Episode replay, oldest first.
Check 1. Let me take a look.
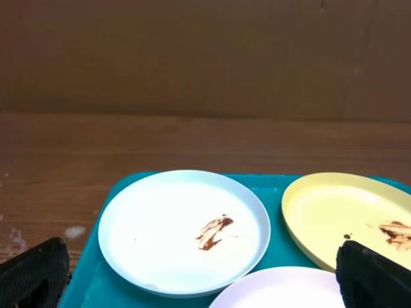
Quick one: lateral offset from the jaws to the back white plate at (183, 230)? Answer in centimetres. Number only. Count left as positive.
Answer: 2.1
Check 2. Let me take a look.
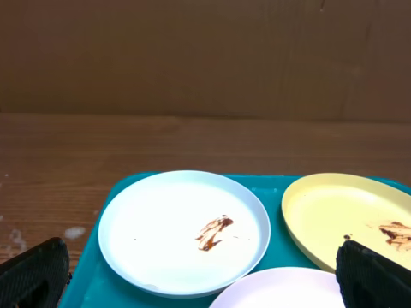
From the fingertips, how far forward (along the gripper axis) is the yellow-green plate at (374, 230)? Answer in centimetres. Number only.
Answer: 18.5
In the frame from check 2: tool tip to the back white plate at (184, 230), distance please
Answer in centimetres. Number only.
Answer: 23.2
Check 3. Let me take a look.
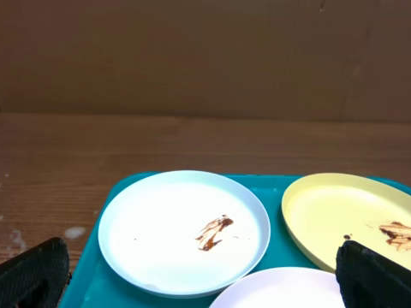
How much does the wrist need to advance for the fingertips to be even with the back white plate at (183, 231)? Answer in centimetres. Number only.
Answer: 17.7
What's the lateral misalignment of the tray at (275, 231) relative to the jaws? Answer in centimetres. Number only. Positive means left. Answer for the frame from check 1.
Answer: -8.5
